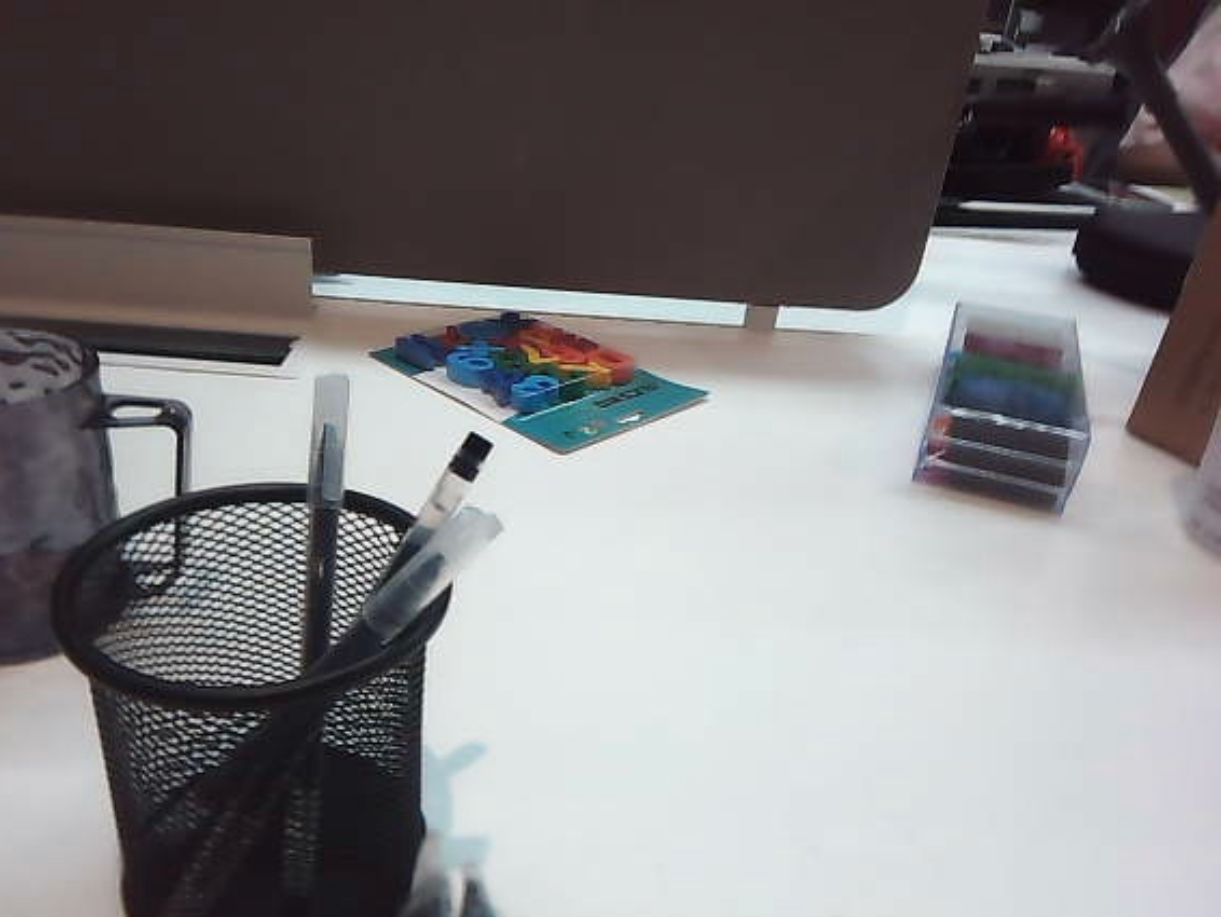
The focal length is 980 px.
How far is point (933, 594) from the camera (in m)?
0.429
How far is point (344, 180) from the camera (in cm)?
66.9
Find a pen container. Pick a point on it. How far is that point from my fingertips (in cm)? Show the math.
Where the fingertips would meet: pixel (451, 896), depth ≈ 9.6 cm
Pen container: pixel (264, 786), depth ≈ 21.8 cm
Forward = object depth - fingertip depth = 21.8 - 9.6 = 12.2 cm
Right of the fingertips ≈ -5.3 cm
Down from the fingertips ≈ 2.3 cm
Total distance = √(forward² + right² + down²) = √(12.2² + (-5.3)² + 2.3²) = 13.5 cm
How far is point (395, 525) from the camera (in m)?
0.262
